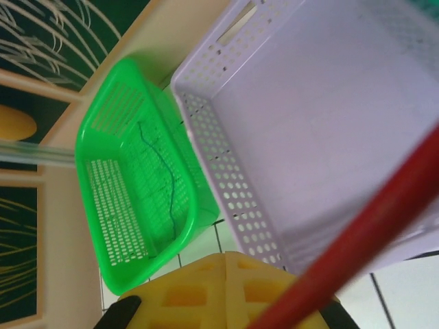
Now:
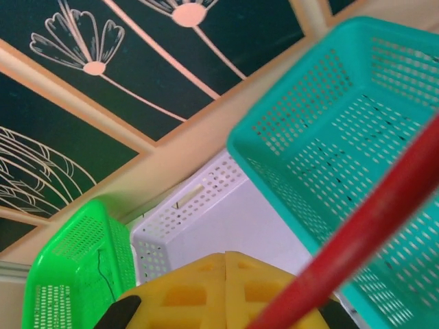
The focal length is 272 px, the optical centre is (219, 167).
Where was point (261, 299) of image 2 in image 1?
on the gripper
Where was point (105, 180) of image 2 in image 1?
[130, 31]
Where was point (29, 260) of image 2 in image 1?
[73, 144]
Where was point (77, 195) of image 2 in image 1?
[102, 57]
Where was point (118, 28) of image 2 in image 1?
out of view
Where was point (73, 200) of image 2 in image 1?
[100, 64]
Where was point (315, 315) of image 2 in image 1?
on the gripper
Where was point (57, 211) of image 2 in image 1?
[85, 81]
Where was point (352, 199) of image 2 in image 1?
out of view
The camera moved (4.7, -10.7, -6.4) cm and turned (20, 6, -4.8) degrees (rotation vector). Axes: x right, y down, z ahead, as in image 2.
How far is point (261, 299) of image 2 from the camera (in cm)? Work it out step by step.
Match in image 1: it moves with the camera, so can't triangulate
Estimated depth: about 7.0 cm
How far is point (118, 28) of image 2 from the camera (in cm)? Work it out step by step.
Match in image 1: out of view, so can't triangulate
Estimated depth: about 34.0 cm
